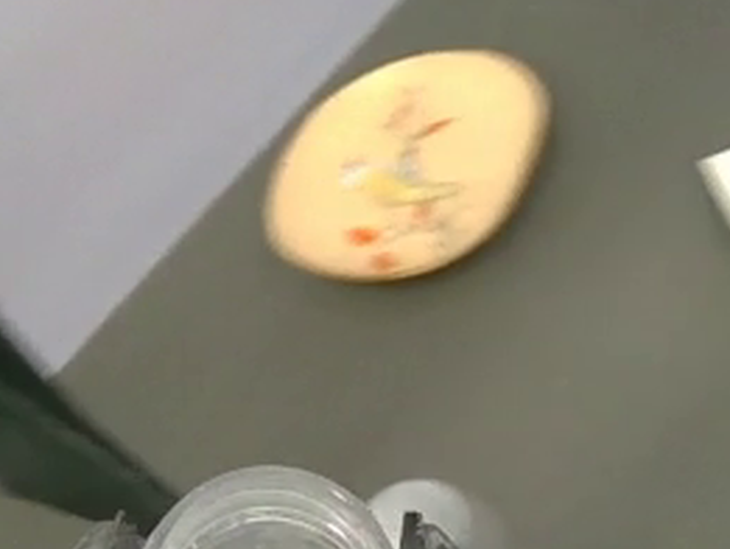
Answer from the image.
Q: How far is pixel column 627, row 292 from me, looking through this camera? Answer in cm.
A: The depth of pixel column 627, row 292 is 66.2 centimeters.
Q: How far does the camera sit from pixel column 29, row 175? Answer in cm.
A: From where the picture was taken, pixel column 29, row 175 is about 81.0 centimeters away.
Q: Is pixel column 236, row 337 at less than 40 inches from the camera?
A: Yes.
